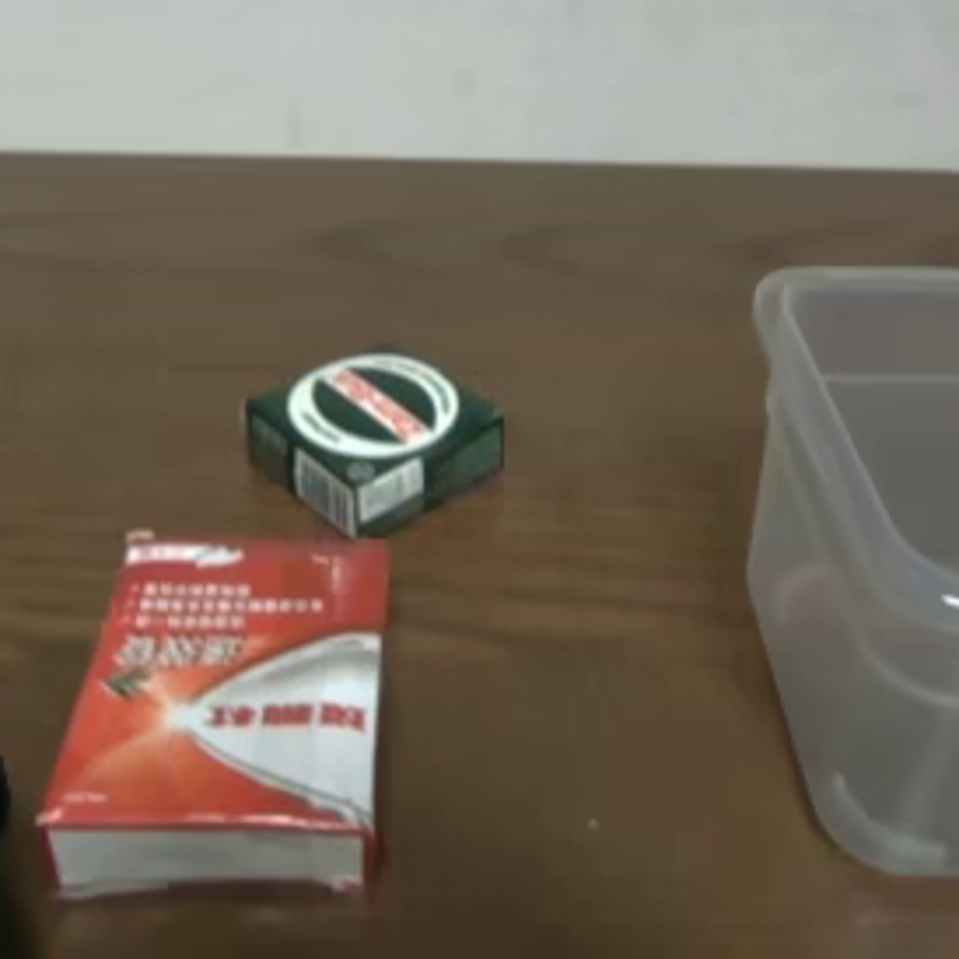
(1) Would you mind estimating how wide the dark green Zam-Buk box seen at (376,439) is?
Solution: 0.067m, roughly.
(2) How wide does the hand have to open to take the red box seen at (211,778)?
Solution: My estimate is 0.070m.
(3) Quick check: how far is the dark green Zam-Buk box seen at (376,439) from the red box seen at (211,778)?
Solution: Around 0.132m, point to point.
(4) What's the camera depth reading for the dark green Zam-Buk box seen at (376,439)?
Solution: It's 0.361m away.
(5) What's the distance from my viewpoint to the red box seen at (211,778)?
Solution: 0.248m.
